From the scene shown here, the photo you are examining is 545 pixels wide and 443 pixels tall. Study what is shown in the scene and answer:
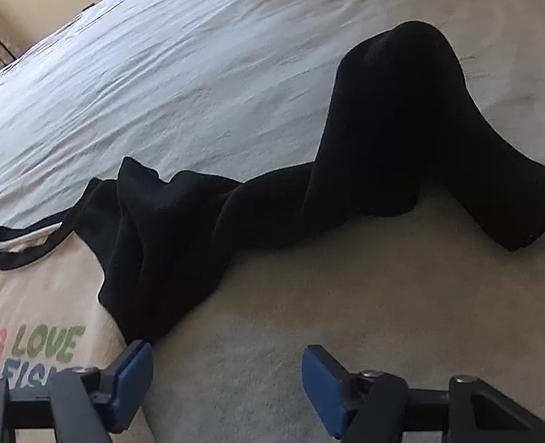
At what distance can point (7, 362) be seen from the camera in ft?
0.85

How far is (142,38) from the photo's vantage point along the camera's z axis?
25.14 inches

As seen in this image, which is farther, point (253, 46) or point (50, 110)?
point (50, 110)

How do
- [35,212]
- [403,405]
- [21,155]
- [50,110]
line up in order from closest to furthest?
[403,405] < [35,212] < [21,155] < [50,110]

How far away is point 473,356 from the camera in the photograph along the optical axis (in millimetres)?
155

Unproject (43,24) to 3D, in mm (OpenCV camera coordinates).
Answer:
(-1323, -1213, 2093)

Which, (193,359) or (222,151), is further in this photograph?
(222,151)

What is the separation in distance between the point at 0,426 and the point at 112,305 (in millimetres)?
175

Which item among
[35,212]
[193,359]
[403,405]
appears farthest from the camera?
[35,212]

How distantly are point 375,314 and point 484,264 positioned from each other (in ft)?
0.19

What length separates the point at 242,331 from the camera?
0.21 meters

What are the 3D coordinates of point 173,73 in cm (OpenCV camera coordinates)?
(-11.1, -17.3, 46.6)

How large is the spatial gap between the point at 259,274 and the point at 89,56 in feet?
2.30

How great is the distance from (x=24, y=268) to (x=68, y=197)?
0.09m

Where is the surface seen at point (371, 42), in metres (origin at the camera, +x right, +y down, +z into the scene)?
(0.048, -0.085, 0.187)

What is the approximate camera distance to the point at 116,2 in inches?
41.77

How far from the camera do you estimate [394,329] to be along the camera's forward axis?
178 millimetres

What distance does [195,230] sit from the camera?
0.797ft

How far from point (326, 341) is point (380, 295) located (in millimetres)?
33

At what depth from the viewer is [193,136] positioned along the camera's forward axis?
1.164 feet

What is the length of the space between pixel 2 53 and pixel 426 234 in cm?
269.9

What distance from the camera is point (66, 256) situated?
1.020 feet

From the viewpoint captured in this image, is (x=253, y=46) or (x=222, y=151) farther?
(x=253, y=46)
